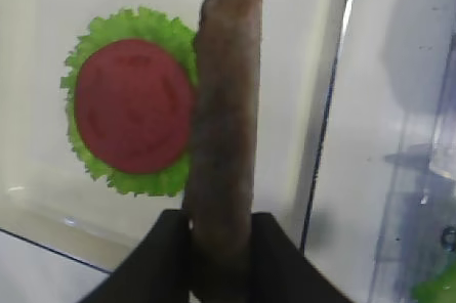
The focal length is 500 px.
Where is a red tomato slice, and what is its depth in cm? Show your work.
Location: (133, 89)
Opposite edges: (134, 39), (134, 173)
Size in pixels = 173 - 39 = 134 px
Real size ≈ 7.9 cm
Depth = focal length * real size / size in pixels = 500 * 7.9 / 134 = 29.5 cm
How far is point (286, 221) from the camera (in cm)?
29.4
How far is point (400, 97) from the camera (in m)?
0.26
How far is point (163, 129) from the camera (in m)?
0.29
